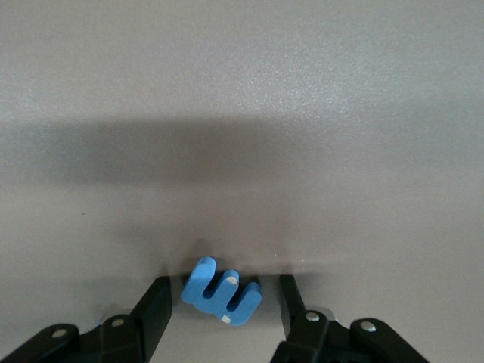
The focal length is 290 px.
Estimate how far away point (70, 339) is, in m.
0.101
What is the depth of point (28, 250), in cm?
14.3
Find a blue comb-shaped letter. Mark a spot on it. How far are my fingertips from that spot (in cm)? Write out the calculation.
Where the fingertips would meet: pixel (224, 289), depth: about 16.4 cm
Blue comb-shaped letter: pixel (214, 302), depth: about 14.2 cm
Forward = object depth - fingertip depth = 14.2 - 16.4 = -2.2 cm
Right of the fingertips: about -0.3 cm
Down from the fingertips: about -0.2 cm
Distance = sqrt(forward^2 + right^2 + down^2) = sqrt((-2.2)^2 + (-0.3)^2 + (-0.2)^2) = 2.2 cm
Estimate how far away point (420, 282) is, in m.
0.147
